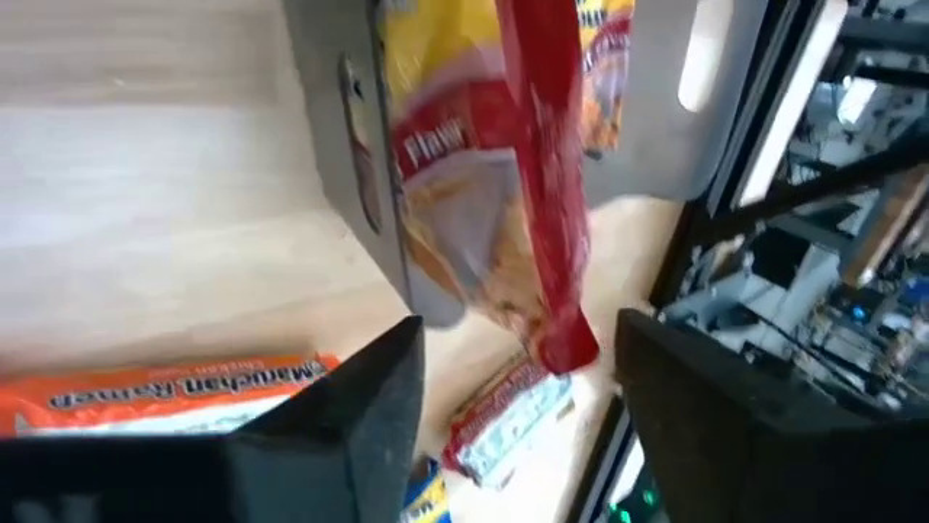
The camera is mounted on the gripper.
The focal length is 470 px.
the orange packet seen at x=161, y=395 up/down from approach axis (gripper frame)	60 mm down
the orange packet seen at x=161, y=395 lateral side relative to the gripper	Left
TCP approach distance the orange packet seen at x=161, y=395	60 mm
